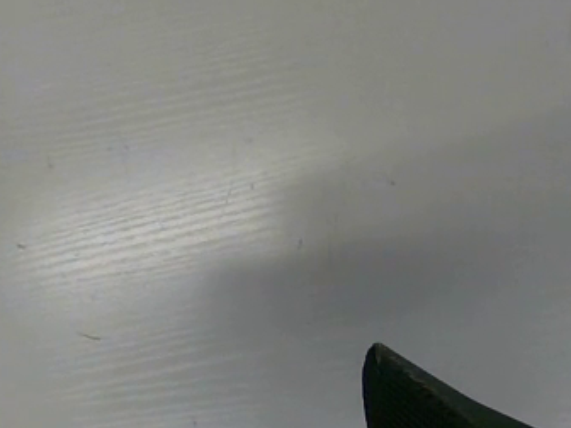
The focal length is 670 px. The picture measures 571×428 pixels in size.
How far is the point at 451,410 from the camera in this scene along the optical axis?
0.104 metres

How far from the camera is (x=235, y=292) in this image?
32.4 centimetres

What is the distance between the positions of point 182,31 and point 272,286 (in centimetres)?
13.0

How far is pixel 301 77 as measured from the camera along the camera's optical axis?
1.063 feet

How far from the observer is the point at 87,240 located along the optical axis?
32.5 cm

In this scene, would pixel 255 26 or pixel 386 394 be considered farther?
pixel 255 26

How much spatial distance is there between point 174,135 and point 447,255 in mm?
141

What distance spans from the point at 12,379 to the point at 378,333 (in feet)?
0.613

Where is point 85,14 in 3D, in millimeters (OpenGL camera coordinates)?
(-98, 98, -326)

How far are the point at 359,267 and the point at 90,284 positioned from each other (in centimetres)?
13.2

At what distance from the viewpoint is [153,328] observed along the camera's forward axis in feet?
1.064

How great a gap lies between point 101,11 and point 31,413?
20.6 cm

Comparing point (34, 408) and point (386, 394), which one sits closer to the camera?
point (386, 394)

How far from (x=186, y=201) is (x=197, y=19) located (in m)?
0.086

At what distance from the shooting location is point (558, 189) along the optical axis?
0.321 m

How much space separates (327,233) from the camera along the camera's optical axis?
0.323 meters

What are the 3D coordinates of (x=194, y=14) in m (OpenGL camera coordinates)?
(-0.044, 0.095, -0.325)

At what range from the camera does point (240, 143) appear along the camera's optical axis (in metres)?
0.324

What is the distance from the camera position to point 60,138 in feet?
1.069

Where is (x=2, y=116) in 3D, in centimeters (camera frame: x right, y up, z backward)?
(-14.3, 5.0, -32.6)
